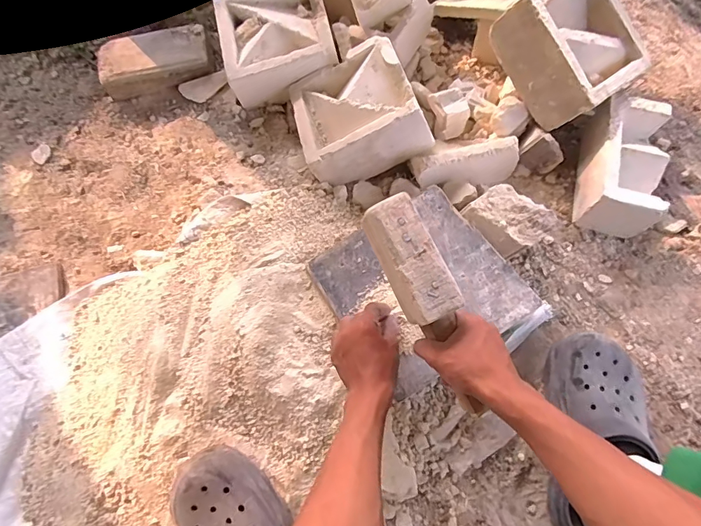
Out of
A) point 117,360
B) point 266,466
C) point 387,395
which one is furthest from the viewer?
point 117,360

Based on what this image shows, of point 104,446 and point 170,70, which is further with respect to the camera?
point 170,70

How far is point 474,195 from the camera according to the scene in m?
0.688

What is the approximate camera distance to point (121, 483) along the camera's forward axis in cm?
56.3

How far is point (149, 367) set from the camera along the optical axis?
1.944ft

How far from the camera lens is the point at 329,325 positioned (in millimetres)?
622

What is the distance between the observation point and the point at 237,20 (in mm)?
826

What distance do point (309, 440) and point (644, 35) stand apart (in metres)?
0.974

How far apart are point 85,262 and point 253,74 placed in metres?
0.433

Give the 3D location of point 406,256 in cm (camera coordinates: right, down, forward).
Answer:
(5.8, -0.7, 44.8)

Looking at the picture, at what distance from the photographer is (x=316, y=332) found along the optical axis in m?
0.618

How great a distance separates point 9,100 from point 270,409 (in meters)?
0.843

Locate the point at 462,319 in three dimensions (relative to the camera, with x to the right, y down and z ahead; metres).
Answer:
(0.123, 0.062, 0.475)

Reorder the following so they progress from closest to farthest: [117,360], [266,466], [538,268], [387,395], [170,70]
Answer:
[387,395]
[266,466]
[117,360]
[538,268]
[170,70]

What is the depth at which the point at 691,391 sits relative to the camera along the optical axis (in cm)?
61.2

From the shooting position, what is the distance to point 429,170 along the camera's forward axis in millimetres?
691

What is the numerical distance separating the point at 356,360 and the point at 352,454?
0.132 m

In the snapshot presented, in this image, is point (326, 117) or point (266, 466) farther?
point (326, 117)

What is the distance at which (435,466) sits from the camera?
596 mm

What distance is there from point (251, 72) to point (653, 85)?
74.3 cm

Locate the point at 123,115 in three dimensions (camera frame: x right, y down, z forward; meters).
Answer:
(-0.443, -0.288, 0.843)

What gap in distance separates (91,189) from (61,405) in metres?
0.379
